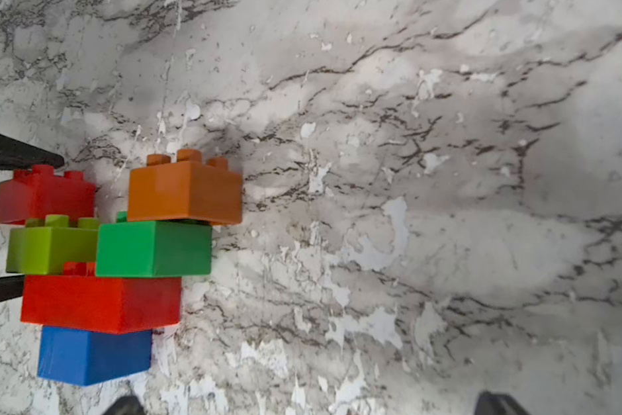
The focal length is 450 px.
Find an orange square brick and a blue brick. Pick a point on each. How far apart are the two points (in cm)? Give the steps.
Orange square brick: pixel (188, 188), depth ≈ 15.6 cm
Blue brick: pixel (83, 357), depth ≈ 17.2 cm
Offset in the image plane ≈ 7.6 cm
Depth offset = 17.2 − 15.6 = 1.6 cm
Distance = √(offset in the image plane² + depth offset²) = √(7.6² + 1.6²) = 7.8 cm
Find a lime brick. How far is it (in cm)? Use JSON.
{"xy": [47, 244], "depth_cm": 18.7}
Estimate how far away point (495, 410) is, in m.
0.09
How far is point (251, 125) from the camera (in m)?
0.19
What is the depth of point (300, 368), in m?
0.16
